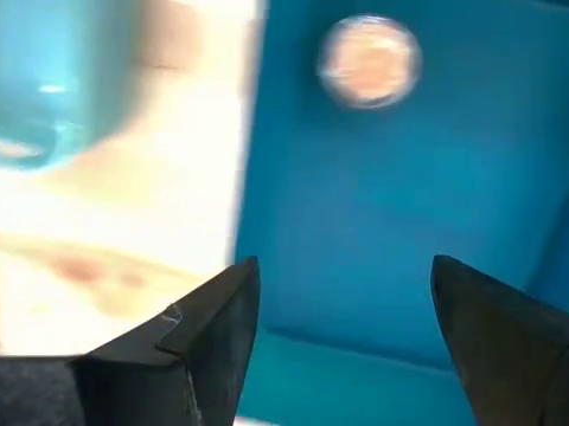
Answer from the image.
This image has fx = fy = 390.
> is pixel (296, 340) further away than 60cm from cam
no
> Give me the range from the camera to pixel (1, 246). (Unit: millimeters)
293mm
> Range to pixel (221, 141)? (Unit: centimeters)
24.3cm
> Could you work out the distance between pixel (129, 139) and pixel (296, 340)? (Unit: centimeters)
17.6cm
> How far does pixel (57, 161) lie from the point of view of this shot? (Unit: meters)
0.198m
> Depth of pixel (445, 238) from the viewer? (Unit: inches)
9.3in
